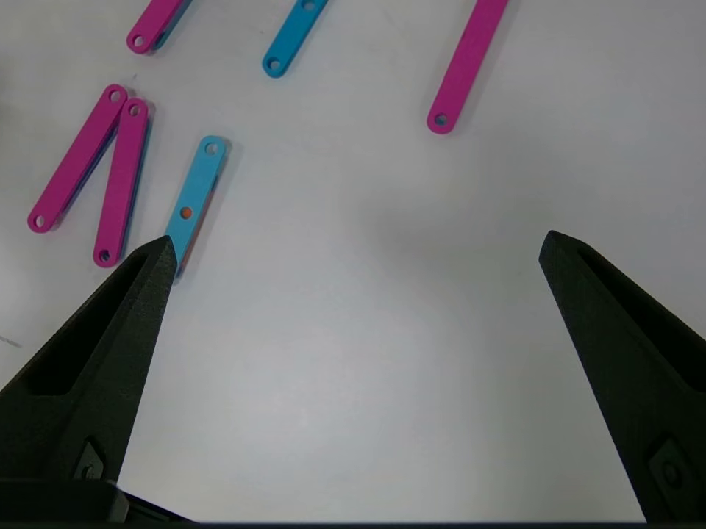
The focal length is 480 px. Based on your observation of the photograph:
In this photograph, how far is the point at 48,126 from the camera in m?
0.366

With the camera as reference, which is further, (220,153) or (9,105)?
(9,105)

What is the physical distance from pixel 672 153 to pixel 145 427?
16.35 inches

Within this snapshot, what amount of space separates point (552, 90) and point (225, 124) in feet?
0.769

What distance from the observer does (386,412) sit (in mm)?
330

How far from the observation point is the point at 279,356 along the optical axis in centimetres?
33.8

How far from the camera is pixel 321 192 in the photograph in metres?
0.346

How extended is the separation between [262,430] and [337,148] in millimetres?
209

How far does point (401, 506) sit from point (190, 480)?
15.2 centimetres

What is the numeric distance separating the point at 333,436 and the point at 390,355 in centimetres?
6.9

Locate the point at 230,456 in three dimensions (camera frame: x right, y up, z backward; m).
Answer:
(-0.088, -0.138, -0.336)

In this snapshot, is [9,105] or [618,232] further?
[9,105]

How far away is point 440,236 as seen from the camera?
337 mm

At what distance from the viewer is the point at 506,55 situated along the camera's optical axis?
34.5cm

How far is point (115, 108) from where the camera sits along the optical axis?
13.83 inches

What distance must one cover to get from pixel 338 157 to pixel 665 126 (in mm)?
220

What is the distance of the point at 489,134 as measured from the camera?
34.1 cm

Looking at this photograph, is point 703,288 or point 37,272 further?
point 37,272

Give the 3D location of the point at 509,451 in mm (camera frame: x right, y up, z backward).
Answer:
(103, -124, -323)

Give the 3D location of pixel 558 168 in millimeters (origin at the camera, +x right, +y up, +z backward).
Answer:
(139, 65, -336)

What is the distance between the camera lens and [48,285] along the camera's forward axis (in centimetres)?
35.8
